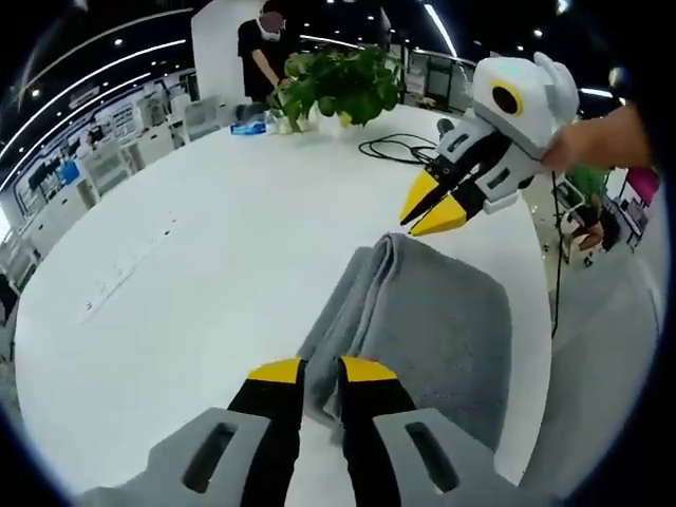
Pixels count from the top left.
Q: Find the distance between the white table at (211, 243) and the camera.
A: about 29 centimetres
Q: How far does the potted plant at (338, 85) lie from the point of view of this shot?
A: about 44 centimetres
Q: Not the pixel distance, the real one: how far is the point at (180, 192) from the white table at (211, 243)?
A: about 24 centimetres
